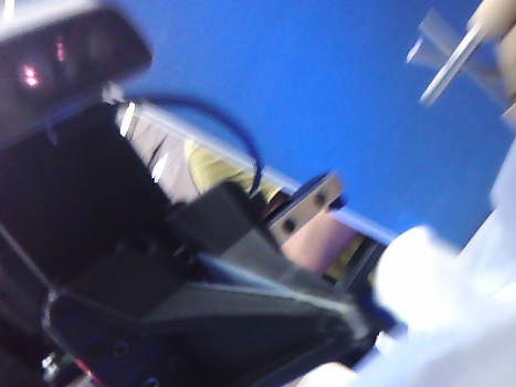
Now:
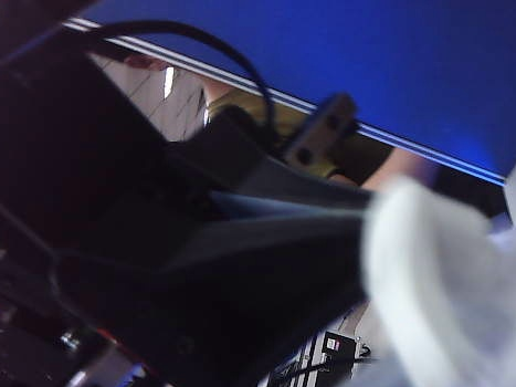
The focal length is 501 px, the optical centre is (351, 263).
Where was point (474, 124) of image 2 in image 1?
[428, 214]
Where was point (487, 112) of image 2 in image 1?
[440, 205]
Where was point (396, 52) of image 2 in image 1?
[370, 144]
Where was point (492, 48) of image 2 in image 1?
[449, 154]
